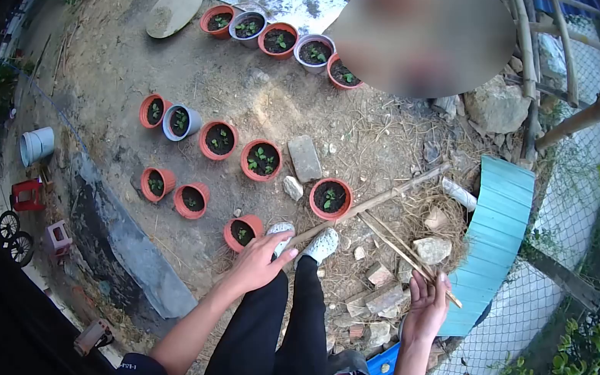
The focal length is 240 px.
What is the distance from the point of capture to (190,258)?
122.3 cm

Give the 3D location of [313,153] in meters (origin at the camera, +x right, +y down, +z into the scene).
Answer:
(0.061, -0.152, 1.037)

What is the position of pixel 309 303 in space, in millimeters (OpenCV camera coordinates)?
(29, 358, 669)

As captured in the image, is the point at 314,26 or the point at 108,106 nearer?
the point at 314,26

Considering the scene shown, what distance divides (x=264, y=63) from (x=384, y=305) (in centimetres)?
136.8

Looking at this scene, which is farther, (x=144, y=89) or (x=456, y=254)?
(x=144, y=89)

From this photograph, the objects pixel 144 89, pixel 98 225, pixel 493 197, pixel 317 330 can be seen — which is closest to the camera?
pixel 317 330

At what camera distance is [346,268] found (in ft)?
3.765

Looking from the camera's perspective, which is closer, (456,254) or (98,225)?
(456,254)

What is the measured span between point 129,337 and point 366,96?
2.468m

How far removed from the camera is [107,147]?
113.0 cm

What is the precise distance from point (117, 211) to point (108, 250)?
402 mm

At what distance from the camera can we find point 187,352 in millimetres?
294

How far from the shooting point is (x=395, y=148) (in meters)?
1.010

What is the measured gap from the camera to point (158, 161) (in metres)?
1.129

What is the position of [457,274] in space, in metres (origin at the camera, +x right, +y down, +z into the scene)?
(0.854, 0.449, 1.004)

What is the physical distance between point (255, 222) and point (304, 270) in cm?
31.2

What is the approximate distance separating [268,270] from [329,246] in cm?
68.8

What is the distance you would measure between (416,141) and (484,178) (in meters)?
0.417

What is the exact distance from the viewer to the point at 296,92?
1033 millimetres

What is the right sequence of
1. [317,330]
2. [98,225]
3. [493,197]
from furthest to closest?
[98,225] > [493,197] > [317,330]

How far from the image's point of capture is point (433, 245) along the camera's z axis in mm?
974

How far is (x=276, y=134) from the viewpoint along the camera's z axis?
1.066 m
